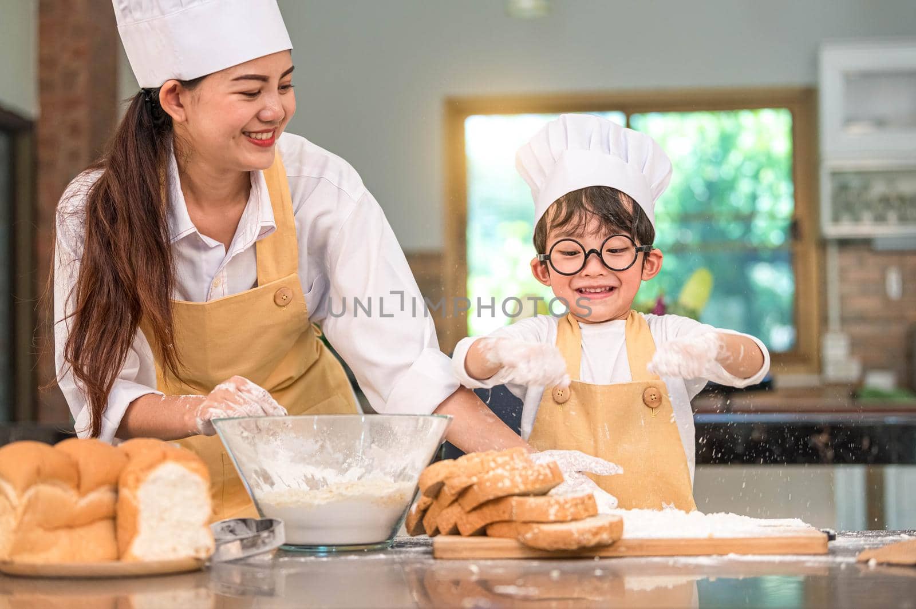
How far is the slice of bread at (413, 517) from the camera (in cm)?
191.2
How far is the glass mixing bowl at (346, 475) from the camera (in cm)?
181.7
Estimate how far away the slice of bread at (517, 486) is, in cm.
178.7
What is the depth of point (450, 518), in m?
1.830
